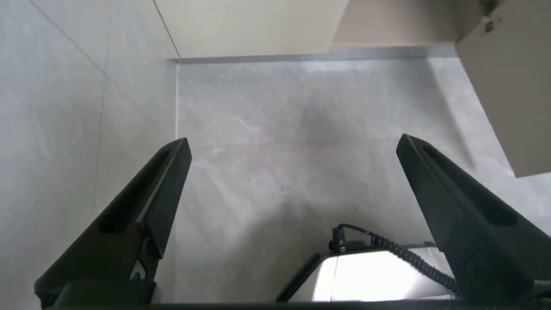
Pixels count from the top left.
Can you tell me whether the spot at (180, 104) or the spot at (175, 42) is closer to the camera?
spot at (175, 42)
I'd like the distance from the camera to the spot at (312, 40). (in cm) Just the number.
71.1
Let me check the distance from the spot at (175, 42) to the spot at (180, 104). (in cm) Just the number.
18.1
